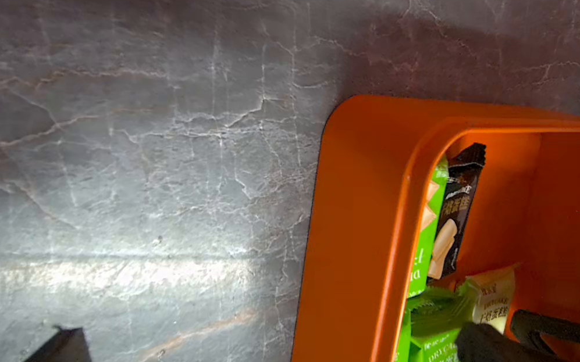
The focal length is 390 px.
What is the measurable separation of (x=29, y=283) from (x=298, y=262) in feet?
0.374

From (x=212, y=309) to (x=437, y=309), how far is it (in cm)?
13.2

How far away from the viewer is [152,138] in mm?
145

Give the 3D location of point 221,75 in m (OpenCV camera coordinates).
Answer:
(-0.028, -0.040, 0.151)

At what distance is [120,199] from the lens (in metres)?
0.146

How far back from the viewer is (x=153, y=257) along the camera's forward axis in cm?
16.1

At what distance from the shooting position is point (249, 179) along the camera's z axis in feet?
0.565

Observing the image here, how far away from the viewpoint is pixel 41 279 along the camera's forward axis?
14.2cm

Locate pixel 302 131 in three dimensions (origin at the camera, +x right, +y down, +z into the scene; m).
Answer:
(0.005, -0.022, 0.179)

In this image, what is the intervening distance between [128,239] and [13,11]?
0.084 meters

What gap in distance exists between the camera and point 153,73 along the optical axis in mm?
137

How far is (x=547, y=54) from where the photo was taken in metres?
0.258

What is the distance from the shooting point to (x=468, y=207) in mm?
228

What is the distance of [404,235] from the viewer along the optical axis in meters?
0.147

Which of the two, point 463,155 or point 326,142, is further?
point 463,155

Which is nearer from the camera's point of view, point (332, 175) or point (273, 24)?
point (273, 24)

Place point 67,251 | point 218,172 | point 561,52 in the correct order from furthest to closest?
point 561,52 → point 218,172 → point 67,251

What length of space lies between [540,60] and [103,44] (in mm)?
264

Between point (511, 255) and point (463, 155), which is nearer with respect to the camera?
point (463, 155)

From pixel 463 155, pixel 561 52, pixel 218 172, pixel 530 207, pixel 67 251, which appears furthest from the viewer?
pixel 530 207

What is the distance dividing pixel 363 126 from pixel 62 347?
12.2 cm

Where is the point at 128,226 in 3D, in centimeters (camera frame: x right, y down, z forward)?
(-6.2, 1.5, 15.1)

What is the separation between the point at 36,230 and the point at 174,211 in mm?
48
